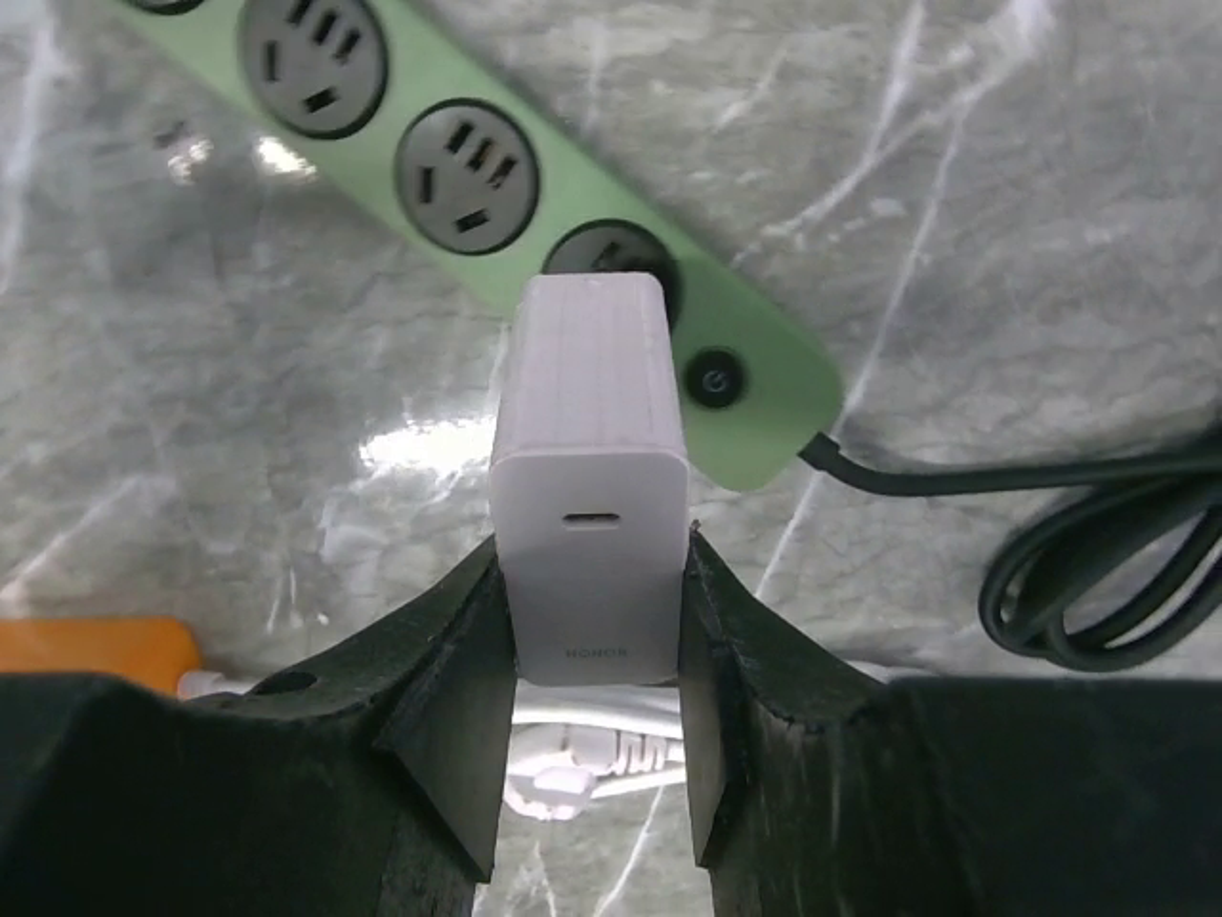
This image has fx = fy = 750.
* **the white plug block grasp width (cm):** 2.8
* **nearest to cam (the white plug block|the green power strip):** white plug block
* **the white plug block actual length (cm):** 7.4
